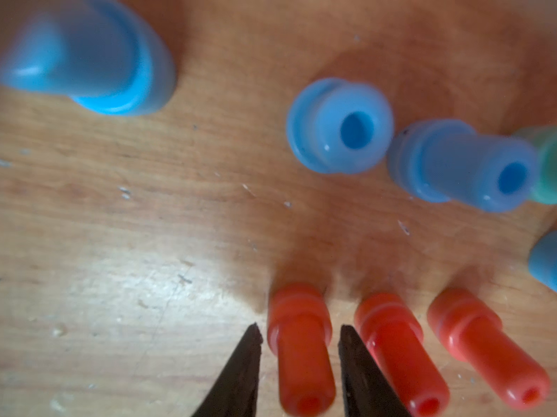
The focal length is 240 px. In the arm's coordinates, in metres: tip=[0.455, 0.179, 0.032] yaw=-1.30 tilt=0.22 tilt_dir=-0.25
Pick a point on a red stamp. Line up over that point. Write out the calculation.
Red stamp: pixel (305, 365)
Where the gripper would land: (302, 340)
Offset right in the image ≈ -0.002 m
Offset up in the image ≈ 0.009 m (measured in the arm's xy plane; from this camera angle, the point appears below the landing spot)
Image right, in the arm's axes = (cos(yaw), sin(yaw)) = (cos(-1.30), sin(-1.30)) = (0.267, -0.964)
Image up, in the arm's axes = (-sin(yaw), cos(yaw)) = (0.964, 0.267)
Move = offset right × image right + offset up × image up = -0.002 × (0.267, -0.964) + 0.009 × (0.964, 0.267) = (0.008, 0.004) m
New position = tip + move = (0.455, 0.179) + (0.008, 0.004) = (0.463, 0.183) m
Distance to move = √(0.008² + 0.004²) = 0.009 m
Already lined up (within 0.02 m)? 0.009 < 0.02, so yes
